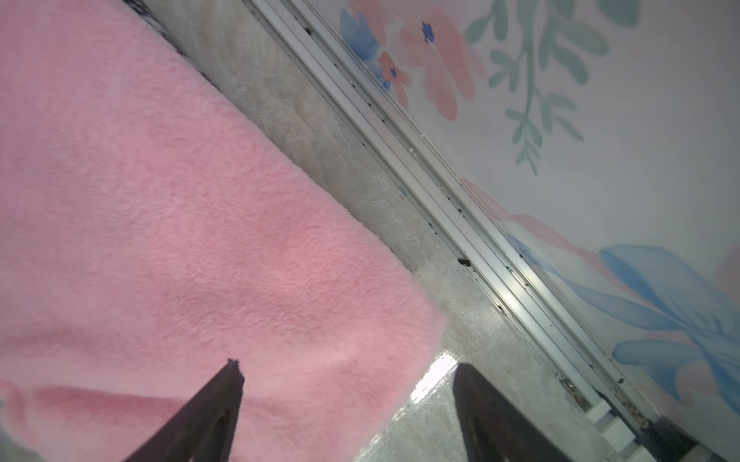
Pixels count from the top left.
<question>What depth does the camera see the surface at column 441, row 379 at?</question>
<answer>That's 22.3 centimetres.</answer>
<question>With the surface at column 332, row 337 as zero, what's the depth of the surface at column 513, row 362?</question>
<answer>It's 8.0 centimetres deeper.</answer>
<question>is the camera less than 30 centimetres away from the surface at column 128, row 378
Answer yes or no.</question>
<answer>yes</answer>
